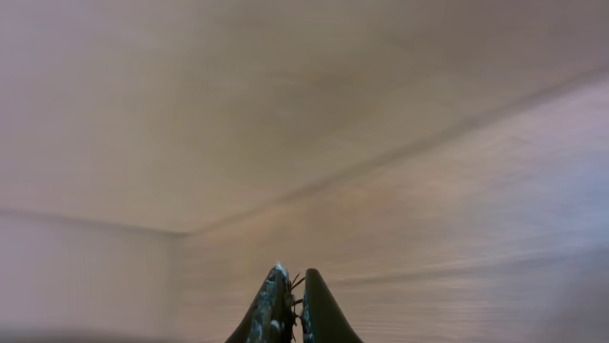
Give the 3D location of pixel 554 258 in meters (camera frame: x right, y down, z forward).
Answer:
(0.233, 0.082, 0.282)

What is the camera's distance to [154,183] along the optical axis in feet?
1.716

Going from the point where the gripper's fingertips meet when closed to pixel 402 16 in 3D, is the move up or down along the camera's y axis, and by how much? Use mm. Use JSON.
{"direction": "up", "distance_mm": 154}

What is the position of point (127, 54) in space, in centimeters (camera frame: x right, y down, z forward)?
(-14.6, -9.7, 25.7)

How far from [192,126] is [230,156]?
0.090 m

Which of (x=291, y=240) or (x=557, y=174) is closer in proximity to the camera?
(x=557, y=174)

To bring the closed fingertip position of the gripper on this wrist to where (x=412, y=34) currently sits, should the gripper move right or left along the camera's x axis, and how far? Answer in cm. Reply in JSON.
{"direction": "right", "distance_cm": 9.3}

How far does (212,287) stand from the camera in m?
0.684

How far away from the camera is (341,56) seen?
0.274m

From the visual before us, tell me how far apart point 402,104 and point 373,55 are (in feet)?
0.295

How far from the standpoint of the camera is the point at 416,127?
391 mm

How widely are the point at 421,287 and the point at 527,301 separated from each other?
105mm

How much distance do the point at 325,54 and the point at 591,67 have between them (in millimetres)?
259

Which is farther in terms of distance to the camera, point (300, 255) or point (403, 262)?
point (300, 255)

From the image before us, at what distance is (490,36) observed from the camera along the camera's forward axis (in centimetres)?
26.1

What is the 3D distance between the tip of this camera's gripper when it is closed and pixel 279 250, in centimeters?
47.5

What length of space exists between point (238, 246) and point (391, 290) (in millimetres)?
359

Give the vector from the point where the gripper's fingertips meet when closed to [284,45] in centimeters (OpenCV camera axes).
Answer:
(-1.5, -13.9, 16.4)

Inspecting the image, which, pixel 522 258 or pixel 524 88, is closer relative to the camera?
pixel 522 258

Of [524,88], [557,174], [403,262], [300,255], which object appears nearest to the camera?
[557,174]

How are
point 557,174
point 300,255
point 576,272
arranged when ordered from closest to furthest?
1. point 576,272
2. point 557,174
3. point 300,255

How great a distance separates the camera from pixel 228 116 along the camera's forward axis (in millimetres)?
348

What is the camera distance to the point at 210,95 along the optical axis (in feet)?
1.025

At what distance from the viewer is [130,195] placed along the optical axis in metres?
0.576

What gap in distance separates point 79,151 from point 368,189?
39.8cm

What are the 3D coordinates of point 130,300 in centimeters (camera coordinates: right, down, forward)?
(-47.2, 36.1, 84.6)

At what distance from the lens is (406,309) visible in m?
0.369
